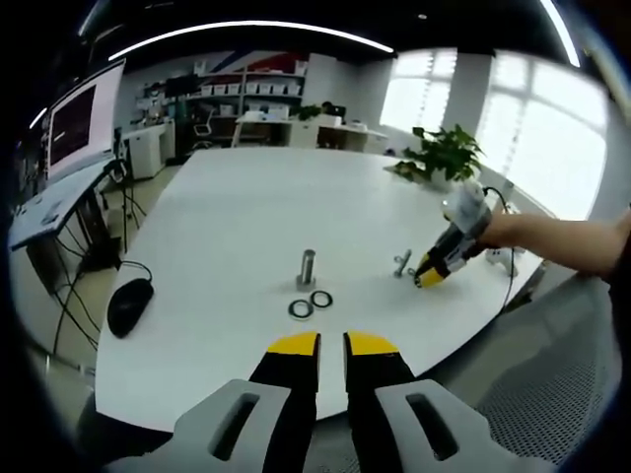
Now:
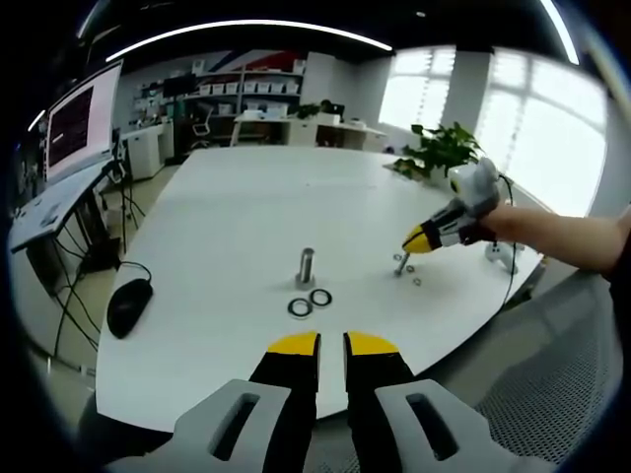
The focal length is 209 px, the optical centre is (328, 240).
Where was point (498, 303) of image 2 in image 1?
[498, 305]
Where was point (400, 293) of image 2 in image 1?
[401, 294]
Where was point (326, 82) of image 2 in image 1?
[328, 83]
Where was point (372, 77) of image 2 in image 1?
[373, 79]
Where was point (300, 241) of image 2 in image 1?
[300, 243]
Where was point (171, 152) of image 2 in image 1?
[172, 152]
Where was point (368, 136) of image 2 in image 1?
[369, 138]
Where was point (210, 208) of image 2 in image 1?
[211, 209]
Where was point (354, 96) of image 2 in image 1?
[355, 97]
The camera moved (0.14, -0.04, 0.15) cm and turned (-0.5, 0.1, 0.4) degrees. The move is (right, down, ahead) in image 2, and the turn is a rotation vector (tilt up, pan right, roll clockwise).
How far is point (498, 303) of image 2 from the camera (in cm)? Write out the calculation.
Same point in image 1: (498, 305)
Lens distortion: too large to triangulate
Estimated depth ≈ 34.2 cm
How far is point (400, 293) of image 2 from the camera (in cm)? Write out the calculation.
Same point in image 1: (401, 294)
Lens distortion: small
With the camera's turn undone = (401, 294) rotated by (0.5, -0.1, -0.4) degrees = (401, 292)
Parallax in x = 401 − 400 = 1 px, too small to triangulate
Estimated depth ≈ 34.0 cm
